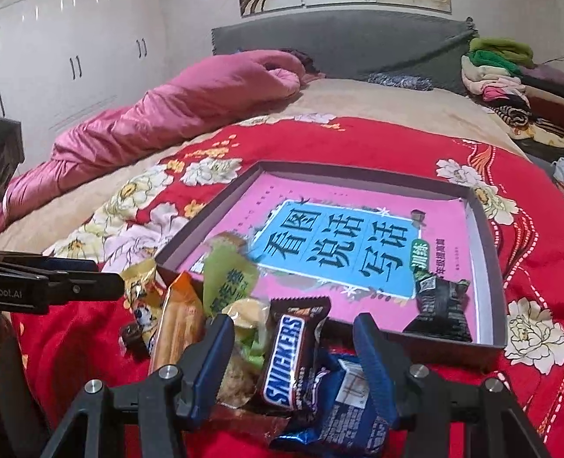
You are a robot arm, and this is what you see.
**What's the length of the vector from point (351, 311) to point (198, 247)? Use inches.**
7.0

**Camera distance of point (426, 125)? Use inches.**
25.1

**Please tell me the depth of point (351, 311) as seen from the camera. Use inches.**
7.8

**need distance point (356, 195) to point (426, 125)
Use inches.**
19.8

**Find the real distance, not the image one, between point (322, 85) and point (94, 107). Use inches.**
76.5

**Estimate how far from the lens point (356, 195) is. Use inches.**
13.0

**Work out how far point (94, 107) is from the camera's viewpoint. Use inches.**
69.7

